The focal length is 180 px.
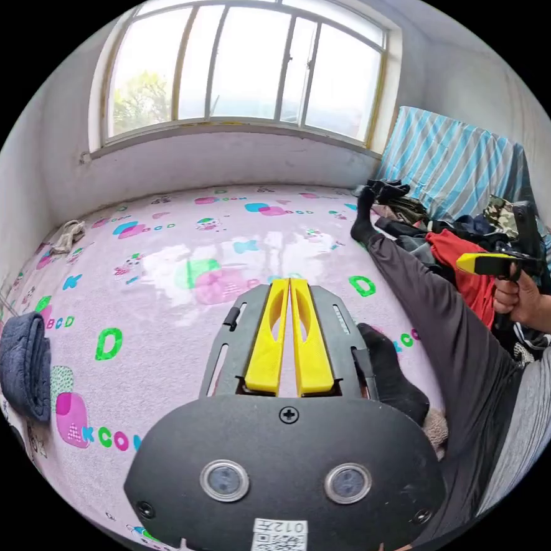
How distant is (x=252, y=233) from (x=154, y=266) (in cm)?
33.3

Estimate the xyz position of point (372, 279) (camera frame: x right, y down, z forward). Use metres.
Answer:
(0.276, 0.010, 0.458)

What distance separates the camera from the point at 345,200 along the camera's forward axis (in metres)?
1.099

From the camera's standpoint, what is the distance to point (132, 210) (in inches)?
30.22

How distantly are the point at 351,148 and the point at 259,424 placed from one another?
1.656 m

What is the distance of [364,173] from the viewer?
51.98 inches

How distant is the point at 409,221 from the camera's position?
0.800 m

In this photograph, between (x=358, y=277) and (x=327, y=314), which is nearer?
(x=327, y=314)

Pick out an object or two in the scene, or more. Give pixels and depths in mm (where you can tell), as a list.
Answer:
- pink lettered mat (170, 304): 341 mm
- window (244, 58)

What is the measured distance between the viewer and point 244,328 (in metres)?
0.083

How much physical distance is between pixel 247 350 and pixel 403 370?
0.364 metres

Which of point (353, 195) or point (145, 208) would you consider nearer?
point (145, 208)

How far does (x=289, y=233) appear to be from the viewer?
24.33 inches

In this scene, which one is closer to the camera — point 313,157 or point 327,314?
point 327,314

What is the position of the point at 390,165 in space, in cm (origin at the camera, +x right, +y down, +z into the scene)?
(96.7, -96.1, 113.9)

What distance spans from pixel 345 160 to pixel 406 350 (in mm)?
1463

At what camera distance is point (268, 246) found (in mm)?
539

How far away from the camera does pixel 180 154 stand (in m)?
0.829
